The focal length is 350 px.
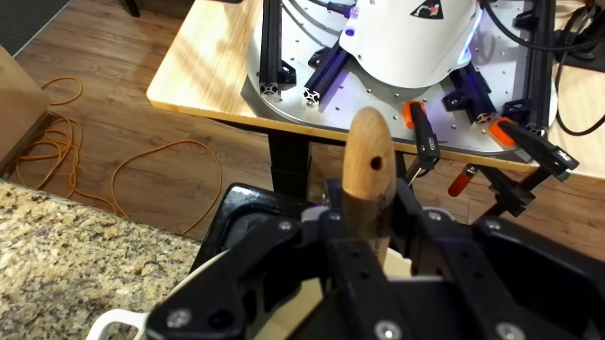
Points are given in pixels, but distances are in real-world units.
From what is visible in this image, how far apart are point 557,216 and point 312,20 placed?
133.3 cm

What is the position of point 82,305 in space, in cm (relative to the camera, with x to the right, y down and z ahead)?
(-24.6, 15.0, 38.5)

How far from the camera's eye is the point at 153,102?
0.49 meters

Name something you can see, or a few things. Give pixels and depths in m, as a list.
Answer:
- pot handle [118, 317]: 0.226 m

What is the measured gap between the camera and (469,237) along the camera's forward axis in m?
0.11

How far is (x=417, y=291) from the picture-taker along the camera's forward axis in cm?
9.0

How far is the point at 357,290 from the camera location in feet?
0.26

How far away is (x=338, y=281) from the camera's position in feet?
0.29

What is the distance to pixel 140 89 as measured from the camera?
160.4 centimetres

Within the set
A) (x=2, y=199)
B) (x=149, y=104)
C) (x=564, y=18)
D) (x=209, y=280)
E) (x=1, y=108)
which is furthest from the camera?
(x=149, y=104)

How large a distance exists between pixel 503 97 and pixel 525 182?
124 millimetres

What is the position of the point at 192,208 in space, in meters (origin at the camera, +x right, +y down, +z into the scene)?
(-0.432, 0.144, 1.336)

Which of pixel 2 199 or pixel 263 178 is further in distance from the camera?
pixel 263 178

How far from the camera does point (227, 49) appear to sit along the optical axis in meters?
0.54

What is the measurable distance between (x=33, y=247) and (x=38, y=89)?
128.7cm

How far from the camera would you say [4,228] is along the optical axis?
1.393ft

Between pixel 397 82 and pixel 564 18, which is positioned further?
pixel 564 18

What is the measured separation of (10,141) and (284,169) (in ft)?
4.16
